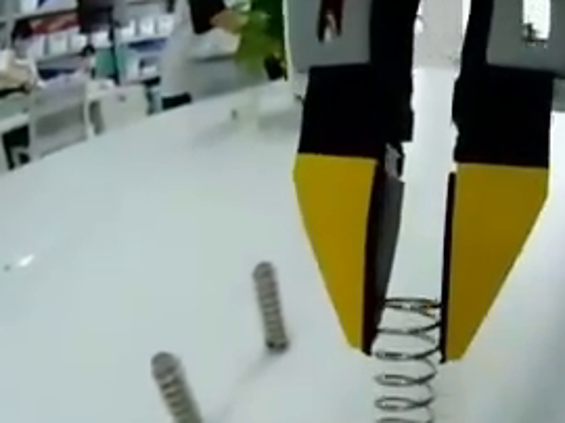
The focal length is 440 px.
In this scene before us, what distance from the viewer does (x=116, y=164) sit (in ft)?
2.670

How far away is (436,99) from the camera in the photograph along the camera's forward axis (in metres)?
1.052

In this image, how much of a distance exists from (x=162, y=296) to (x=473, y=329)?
30.6 centimetres

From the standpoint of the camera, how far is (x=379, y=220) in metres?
0.096

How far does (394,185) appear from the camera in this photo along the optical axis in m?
0.104

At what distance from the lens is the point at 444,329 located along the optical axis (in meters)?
0.091

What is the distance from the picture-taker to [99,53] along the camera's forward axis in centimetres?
368.4

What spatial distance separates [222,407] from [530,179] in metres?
0.211

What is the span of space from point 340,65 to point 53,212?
24.53 inches

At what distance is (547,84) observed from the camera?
0.080 metres

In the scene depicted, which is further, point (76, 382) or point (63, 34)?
point (63, 34)

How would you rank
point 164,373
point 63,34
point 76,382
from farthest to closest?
point 63,34, point 76,382, point 164,373

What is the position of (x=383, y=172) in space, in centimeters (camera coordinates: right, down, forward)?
(2.2, -0.9, 9.7)

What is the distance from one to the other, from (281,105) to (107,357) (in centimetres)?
94.1

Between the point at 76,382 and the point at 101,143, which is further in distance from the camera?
the point at 101,143

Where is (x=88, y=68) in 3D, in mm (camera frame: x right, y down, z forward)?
(-1880, -1293, 3724)

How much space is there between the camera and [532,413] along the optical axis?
18.5 centimetres

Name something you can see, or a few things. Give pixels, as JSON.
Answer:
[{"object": "spring", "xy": [404, 396]}]
